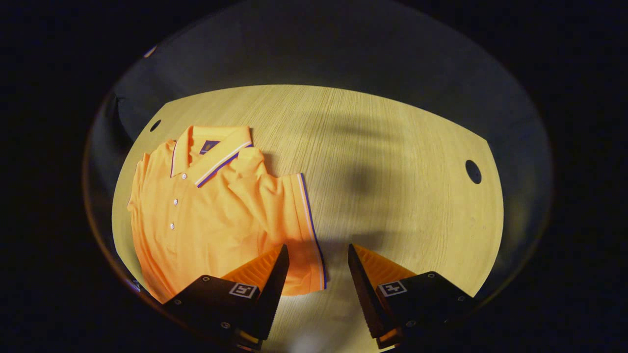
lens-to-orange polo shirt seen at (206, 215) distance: 17.0 cm
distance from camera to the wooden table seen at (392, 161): 20.5 cm
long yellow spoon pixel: Not in view
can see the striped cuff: Yes
